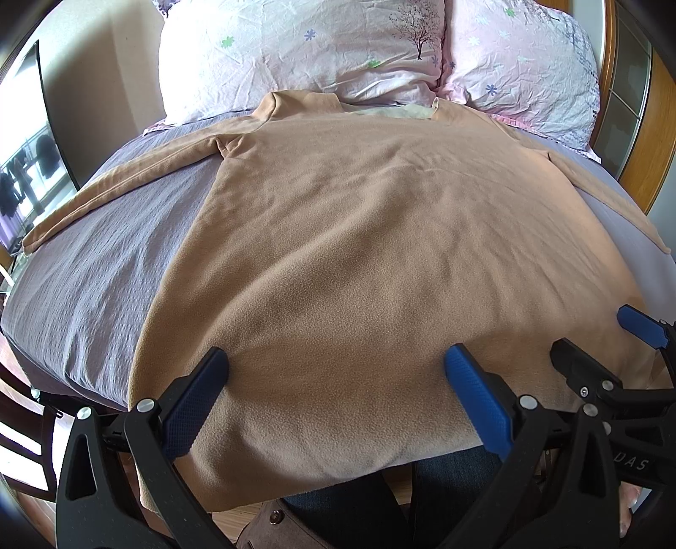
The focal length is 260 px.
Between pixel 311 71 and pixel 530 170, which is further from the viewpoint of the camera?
pixel 311 71

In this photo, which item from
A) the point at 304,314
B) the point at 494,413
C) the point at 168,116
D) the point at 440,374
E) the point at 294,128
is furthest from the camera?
the point at 168,116

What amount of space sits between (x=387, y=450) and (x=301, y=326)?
7.0 centimetres

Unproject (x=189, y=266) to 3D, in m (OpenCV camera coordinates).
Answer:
(-0.090, -0.005, 0.139)

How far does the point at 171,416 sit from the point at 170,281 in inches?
3.58

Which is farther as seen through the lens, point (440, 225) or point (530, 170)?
point (530, 170)

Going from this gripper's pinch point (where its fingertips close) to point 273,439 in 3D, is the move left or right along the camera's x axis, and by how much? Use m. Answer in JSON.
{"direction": "left", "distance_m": 0.027}

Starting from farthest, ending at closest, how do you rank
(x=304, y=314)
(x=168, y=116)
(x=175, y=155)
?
(x=168, y=116), (x=175, y=155), (x=304, y=314)

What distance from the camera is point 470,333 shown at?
0.118 m

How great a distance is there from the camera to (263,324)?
0.123 m

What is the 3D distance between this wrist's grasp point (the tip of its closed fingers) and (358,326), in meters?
0.016

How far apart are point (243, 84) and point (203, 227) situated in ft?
1.057

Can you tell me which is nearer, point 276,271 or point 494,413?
point 494,413

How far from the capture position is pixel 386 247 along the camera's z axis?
15.6cm

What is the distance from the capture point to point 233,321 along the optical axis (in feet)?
0.403

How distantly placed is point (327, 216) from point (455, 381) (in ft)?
0.425

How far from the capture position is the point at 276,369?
0.109m

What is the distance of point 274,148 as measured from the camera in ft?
0.789

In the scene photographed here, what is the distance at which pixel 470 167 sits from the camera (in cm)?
22.8

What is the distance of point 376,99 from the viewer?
37.0 cm

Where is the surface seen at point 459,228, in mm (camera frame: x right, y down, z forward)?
(85, -33, 167)

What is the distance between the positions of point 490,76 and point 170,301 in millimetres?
565

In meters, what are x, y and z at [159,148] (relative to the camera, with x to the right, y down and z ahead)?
(-0.273, -0.194, 0.293)

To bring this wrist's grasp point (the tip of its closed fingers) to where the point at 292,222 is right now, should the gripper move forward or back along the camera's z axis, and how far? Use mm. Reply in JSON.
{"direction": "forward", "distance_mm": 40}

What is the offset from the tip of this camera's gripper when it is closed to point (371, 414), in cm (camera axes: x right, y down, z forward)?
(1.4, 2.3, -3.4)

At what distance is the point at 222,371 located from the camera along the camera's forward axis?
0.101 meters

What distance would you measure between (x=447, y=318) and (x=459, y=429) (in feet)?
0.186
